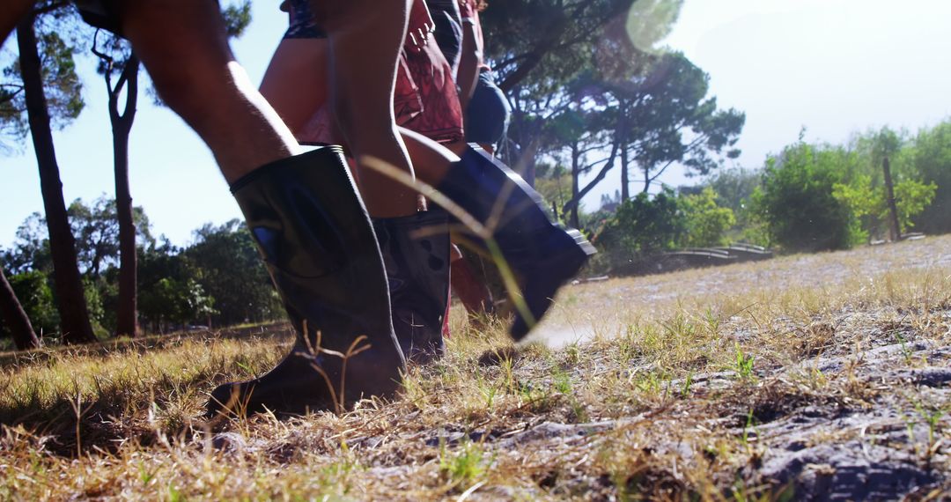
- real length of the black rubber boot near x=318, y=289: 0.39m
